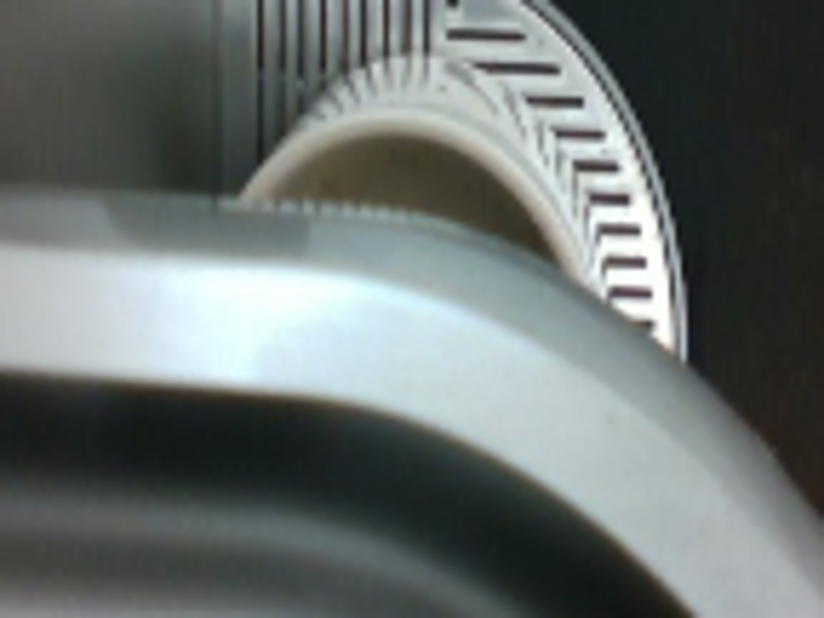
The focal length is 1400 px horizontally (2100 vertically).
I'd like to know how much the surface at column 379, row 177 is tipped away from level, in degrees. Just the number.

58

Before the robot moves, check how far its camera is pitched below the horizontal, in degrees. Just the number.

80

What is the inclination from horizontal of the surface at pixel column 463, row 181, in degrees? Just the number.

65

